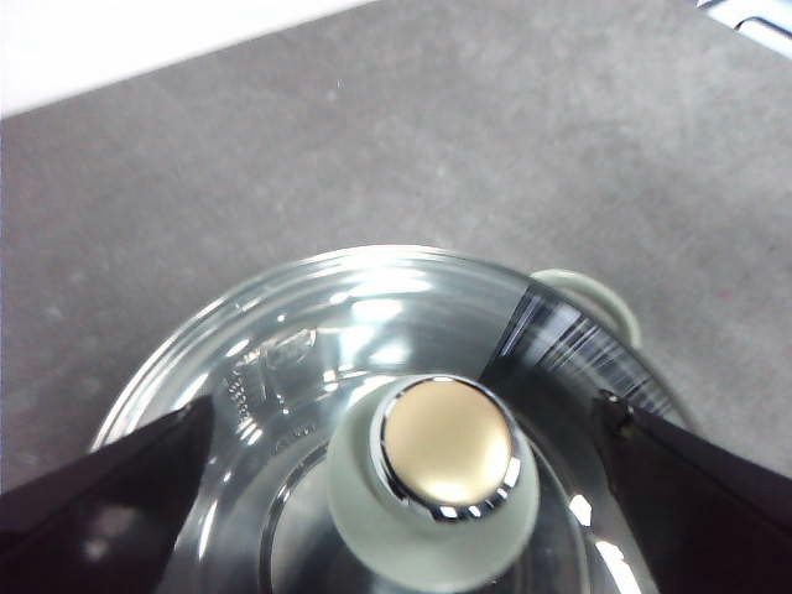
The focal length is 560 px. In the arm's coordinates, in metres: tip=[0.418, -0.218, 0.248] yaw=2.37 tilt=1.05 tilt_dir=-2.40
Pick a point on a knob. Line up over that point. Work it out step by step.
Knob: pixel (448, 446)
Spot straight below the gripper: (392, 479)
Gap right in the image ~ 0.017 m
Gap up in the image ~ 0.010 m
Image right, in the arm's axes = (cos(yaw), sin(yaw)) = (cos(2.37), sin(2.37)) = (-0.717, 0.697)
Image up, in the arm's axes = (-sin(yaw), cos(yaw)) = (-0.697, -0.717)
Move = gap right * image right + gap up * image up = 0.017 * (-0.717, 0.697) + 0.010 * (-0.697, -0.717) = (-0.019, 0.005) m
New position = tip + move = (0.418, -0.218) + (-0.019, 0.005) = (0.399, -0.213) m
Length of the move = sqrt((-0.019)**2 + 0.005**2) = 0.01965 m
Lined up to begin with (within 0.02 m)? 0.01965 < 0.02, so yes
